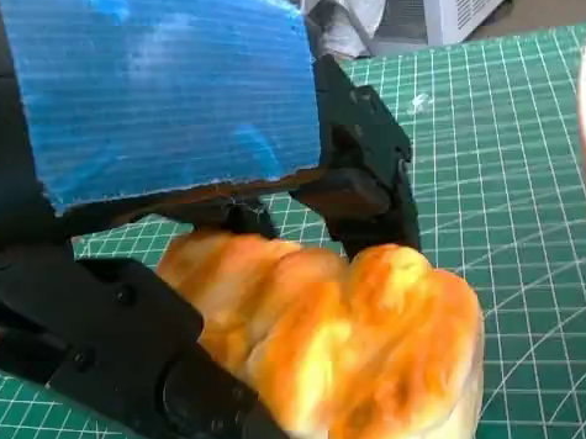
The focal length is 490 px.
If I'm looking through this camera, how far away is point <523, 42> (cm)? 27.7 cm
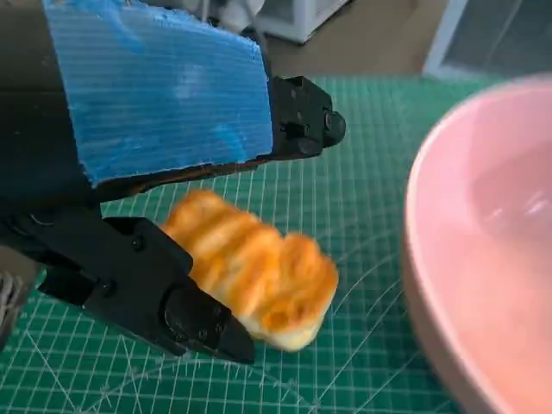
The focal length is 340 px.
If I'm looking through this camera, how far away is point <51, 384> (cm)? 18.8 cm
